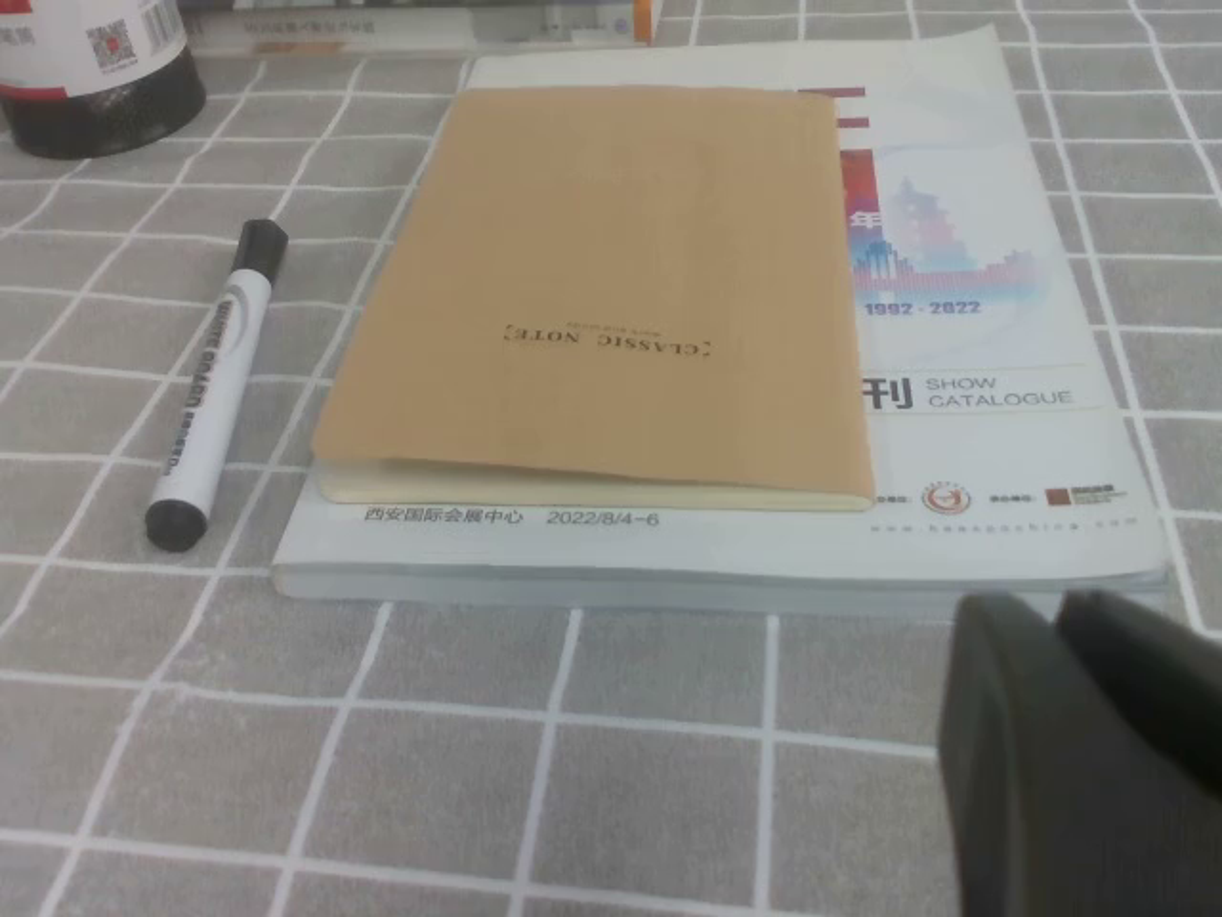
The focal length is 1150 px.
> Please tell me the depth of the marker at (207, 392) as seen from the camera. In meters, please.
0.341m
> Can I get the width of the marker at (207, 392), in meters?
0.015m
